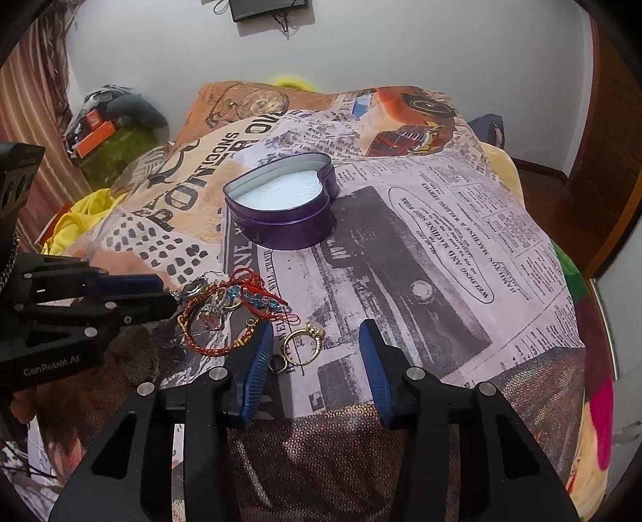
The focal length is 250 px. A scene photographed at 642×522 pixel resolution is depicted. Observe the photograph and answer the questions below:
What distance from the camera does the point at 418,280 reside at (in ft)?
0.462

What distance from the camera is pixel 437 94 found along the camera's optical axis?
0.510m

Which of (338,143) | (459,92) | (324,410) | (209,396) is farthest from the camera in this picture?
(459,92)

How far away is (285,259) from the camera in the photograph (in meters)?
0.172

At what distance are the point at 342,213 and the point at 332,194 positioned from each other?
0.023 meters

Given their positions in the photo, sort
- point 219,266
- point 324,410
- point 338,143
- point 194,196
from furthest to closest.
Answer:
point 338,143 → point 194,196 → point 219,266 → point 324,410

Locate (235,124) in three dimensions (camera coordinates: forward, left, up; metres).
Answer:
(0.350, 0.129, 0.235)

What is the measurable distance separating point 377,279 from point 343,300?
1.01 inches

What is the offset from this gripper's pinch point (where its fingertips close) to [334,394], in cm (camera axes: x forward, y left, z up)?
(-2.4, -0.9, -2.3)

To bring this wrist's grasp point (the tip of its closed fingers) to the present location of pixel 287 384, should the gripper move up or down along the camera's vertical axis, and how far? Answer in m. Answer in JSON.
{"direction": "down", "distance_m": 0.022}

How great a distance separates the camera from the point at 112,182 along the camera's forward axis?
45.65 inches

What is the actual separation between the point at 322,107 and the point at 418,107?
0.248 m

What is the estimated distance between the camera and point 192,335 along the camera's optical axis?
0.459ft

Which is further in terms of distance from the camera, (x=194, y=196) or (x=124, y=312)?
(x=194, y=196)

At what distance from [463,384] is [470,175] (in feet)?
0.751

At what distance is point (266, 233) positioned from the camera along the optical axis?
17.6cm

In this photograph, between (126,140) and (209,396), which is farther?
(126,140)

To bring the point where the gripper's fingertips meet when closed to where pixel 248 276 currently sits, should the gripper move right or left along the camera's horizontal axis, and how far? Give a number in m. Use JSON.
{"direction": "left", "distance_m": 0.046}

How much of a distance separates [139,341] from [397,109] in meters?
0.622

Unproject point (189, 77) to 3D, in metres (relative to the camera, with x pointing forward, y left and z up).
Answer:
(1.043, 0.752, 1.144)

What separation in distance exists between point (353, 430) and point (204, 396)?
6.6 centimetres

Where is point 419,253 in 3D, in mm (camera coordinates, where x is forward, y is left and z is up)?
(155, -71, 8)

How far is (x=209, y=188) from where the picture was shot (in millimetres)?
245

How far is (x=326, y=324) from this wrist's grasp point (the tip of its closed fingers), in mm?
8

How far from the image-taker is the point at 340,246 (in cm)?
17.2

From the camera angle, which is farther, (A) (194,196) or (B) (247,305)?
(A) (194,196)

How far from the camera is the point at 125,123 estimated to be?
102.9 centimetres
